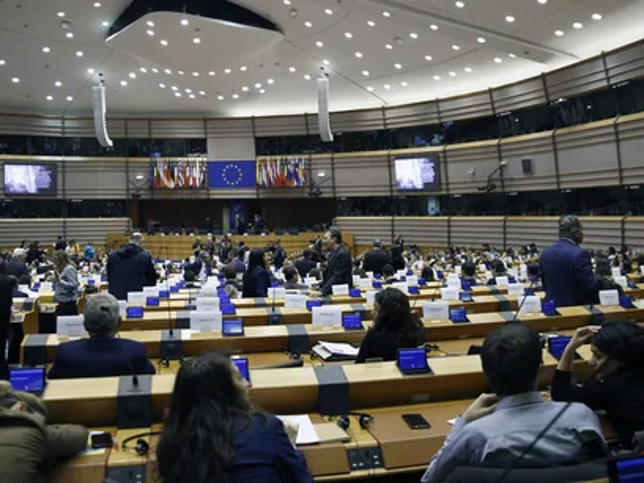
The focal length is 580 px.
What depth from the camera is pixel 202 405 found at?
81.0 inches

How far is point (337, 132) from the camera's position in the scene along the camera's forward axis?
27.1 meters

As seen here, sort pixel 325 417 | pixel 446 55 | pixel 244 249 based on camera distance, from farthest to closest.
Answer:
pixel 446 55 → pixel 244 249 → pixel 325 417

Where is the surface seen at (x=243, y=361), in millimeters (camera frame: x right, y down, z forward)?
(-444, 680, 3310)

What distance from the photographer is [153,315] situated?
6.73 metres

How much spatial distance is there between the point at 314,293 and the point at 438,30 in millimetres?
11712

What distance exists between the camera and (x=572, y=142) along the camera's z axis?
62.5ft

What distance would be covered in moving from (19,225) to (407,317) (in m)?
25.4

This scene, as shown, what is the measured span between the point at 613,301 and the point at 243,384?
16.5 feet

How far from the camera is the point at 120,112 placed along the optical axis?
93.4 ft

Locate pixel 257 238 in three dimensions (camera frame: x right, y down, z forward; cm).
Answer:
(-274, -13, 2491)

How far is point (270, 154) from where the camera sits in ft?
92.3

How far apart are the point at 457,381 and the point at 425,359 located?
0.74 feet

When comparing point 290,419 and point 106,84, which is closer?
point 290,419

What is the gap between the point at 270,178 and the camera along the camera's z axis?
88.8 ft

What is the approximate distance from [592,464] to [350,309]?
4397mm

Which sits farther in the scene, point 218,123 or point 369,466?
point 218,123

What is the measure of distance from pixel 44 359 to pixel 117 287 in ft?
10.6

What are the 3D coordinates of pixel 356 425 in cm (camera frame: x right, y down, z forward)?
(18, 97, 303)

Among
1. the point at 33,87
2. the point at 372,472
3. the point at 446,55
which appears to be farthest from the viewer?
the point at 33,87

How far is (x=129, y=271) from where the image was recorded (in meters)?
7.94

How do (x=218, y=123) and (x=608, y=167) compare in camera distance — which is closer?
(x=608, y=167)

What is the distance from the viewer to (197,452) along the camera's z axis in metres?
1.94
